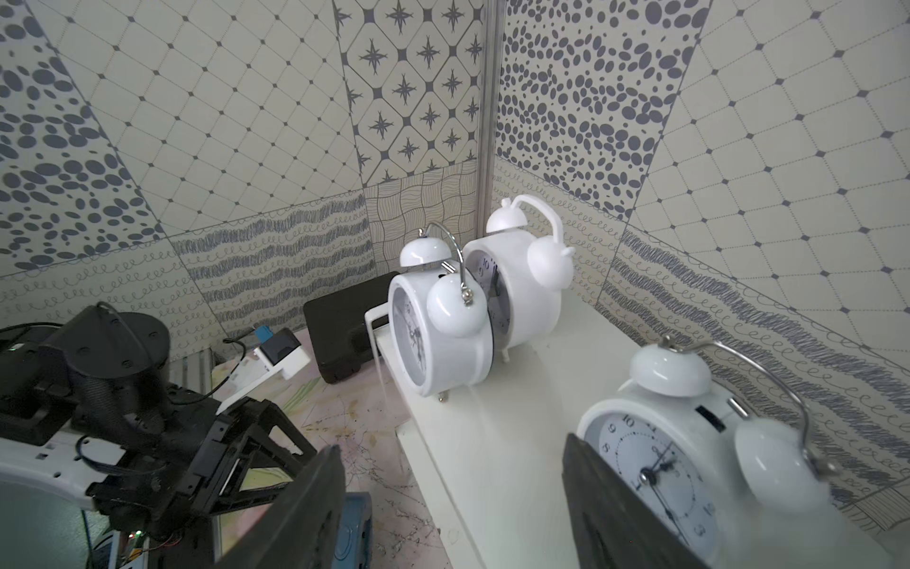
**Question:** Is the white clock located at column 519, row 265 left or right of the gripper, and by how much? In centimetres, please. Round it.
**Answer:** 5 cm right.

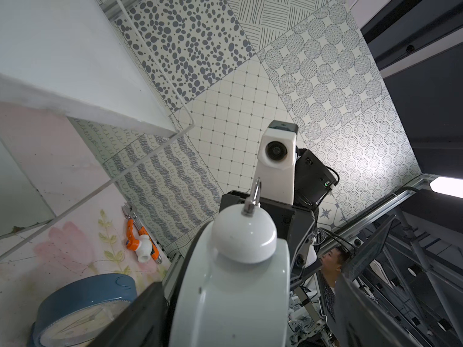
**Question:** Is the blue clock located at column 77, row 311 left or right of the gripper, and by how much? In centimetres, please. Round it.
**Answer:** 23 cm left.

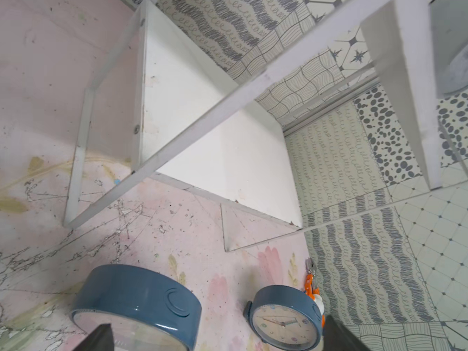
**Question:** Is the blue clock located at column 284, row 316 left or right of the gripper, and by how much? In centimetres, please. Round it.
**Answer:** 11 cm right.

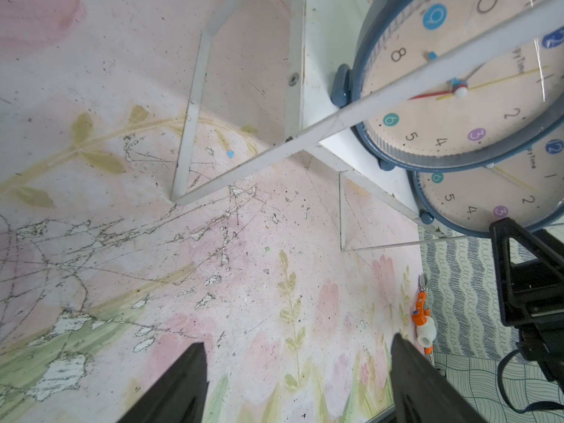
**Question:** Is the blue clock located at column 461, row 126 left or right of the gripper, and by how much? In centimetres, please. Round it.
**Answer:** 11 cm right.

